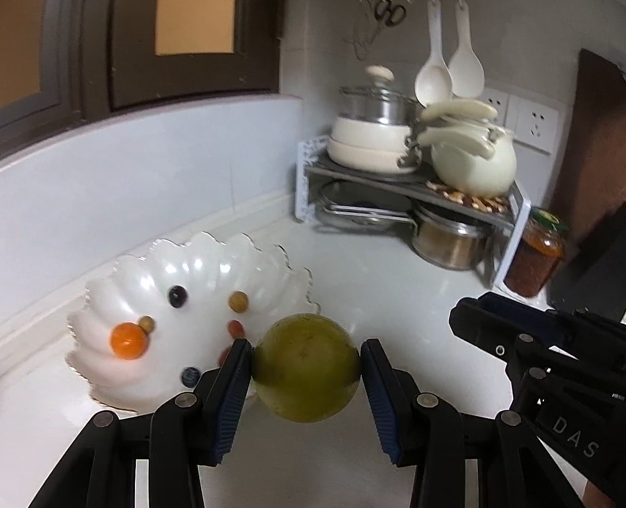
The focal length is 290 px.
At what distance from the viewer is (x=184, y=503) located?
0.037 m

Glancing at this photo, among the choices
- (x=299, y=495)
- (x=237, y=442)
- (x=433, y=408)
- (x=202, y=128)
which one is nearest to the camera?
(x=433, y=408)

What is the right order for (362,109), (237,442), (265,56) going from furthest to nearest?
(265,56), (362,109), (237,442)

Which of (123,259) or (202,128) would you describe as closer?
(123,259)

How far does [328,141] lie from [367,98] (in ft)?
0.401

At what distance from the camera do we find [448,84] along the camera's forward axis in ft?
1.332

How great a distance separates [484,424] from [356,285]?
1.203ft

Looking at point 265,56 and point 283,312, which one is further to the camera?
point 265,56

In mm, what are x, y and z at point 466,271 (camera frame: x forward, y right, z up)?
(480, 282, -29)

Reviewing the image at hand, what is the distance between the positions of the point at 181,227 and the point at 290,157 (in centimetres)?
27.2

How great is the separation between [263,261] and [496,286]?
14.83 inches

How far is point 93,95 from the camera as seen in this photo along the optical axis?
28.2cm

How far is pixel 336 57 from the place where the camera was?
1.797ft

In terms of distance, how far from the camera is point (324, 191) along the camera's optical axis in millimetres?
623

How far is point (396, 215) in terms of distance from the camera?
50.4 centimetres

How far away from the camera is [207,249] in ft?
1.301

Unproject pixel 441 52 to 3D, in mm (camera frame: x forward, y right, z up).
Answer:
(383, 226, 357)

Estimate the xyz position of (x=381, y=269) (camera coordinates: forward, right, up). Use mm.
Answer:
(473, 114, -25)

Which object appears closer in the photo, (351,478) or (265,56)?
(351,478)

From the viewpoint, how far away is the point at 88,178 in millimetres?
284

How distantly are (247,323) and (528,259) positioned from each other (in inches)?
17.53

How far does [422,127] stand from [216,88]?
1.211 ft

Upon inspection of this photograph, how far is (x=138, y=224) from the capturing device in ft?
1.221
